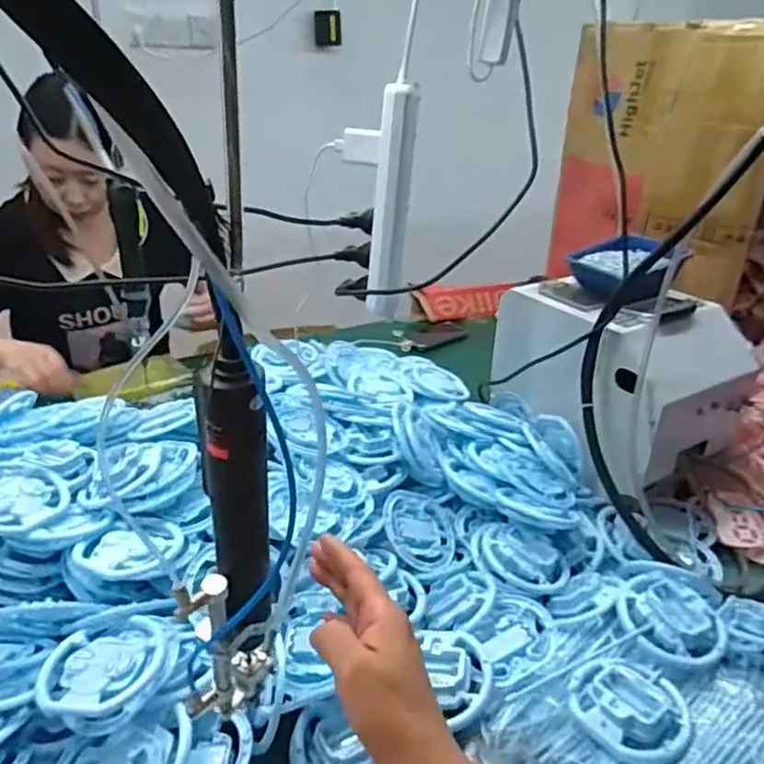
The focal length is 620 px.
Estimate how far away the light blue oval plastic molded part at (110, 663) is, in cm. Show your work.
Edges: (35, 689), (167, 654)
Physical size parallel to the image plane ≈ 11.9 cm
Size in the image = √((167 − 35)² + (689 − 654)²) = 137 px
Distance from the camera = focal length × physical size / size in the image = 620 × 11.9 / 137 = 53.9 cm
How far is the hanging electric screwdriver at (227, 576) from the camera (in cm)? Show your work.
Edges: (223, 355), (223, 714)
Physical size parallel to the image plane ≈ 23.6 cm
Size in the image = 714 − 355 = 359 px
Distance from the camera = focal length × physical size / size in the image = 620 × 23.6 / 359 = 40.8 cm
